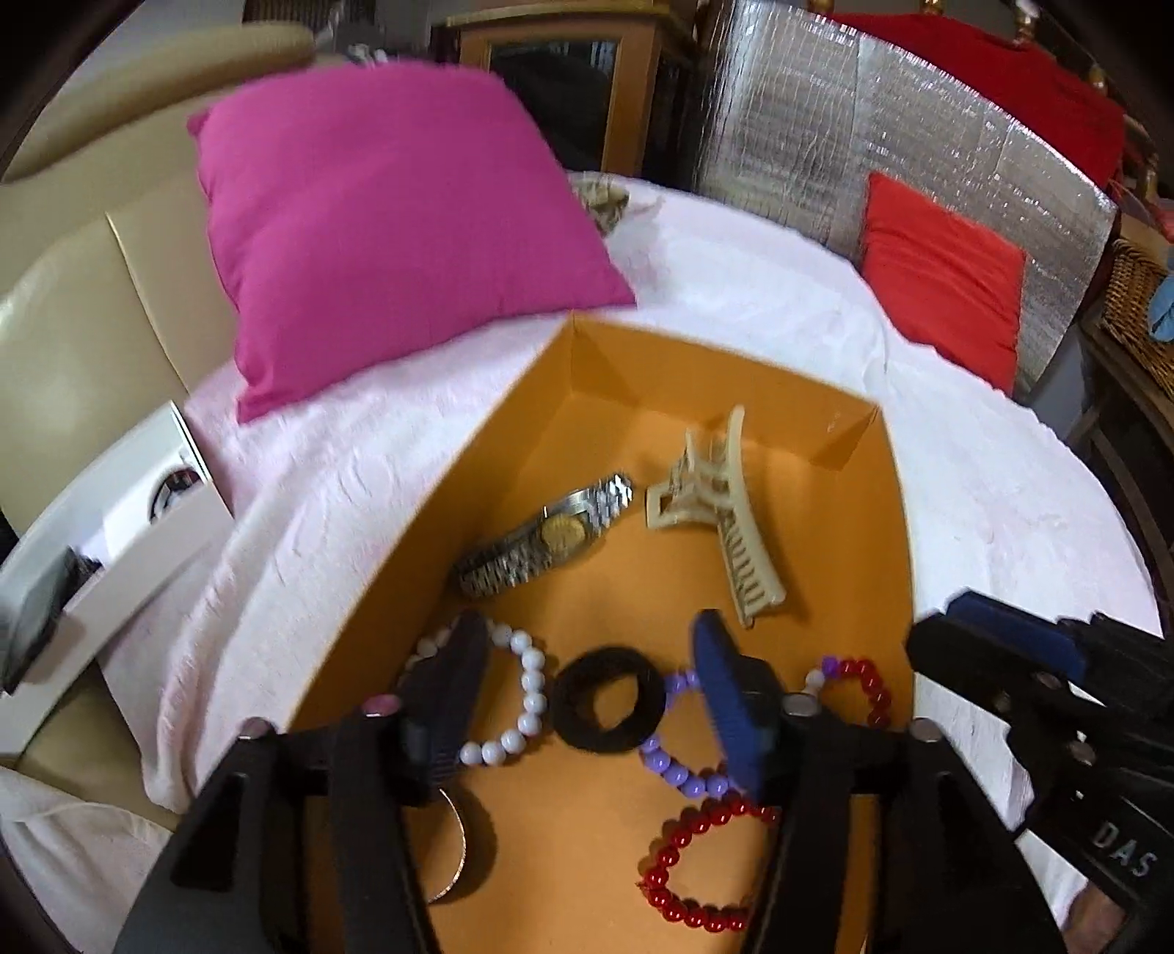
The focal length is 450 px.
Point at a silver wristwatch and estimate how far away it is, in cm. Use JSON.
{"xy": [569, 525], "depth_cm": 21.9}
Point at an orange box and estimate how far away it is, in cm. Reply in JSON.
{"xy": [564, 826], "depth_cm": 14.0}
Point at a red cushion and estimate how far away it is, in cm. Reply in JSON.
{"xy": [935, 306], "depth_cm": 58.0}
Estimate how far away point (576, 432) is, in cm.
27.8
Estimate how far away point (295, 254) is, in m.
0.23
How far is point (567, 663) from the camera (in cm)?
18.4
